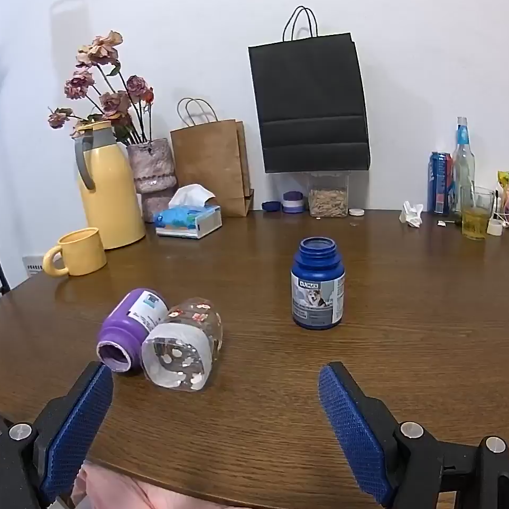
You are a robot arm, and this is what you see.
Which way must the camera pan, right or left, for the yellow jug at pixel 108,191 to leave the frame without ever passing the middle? right
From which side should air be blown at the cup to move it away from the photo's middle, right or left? right
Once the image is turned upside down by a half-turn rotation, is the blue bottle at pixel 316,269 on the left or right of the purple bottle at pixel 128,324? left
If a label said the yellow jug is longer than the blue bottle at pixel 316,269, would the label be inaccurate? no
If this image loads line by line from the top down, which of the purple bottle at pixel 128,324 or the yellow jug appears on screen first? the yellow jug
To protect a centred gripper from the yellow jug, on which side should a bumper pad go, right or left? left
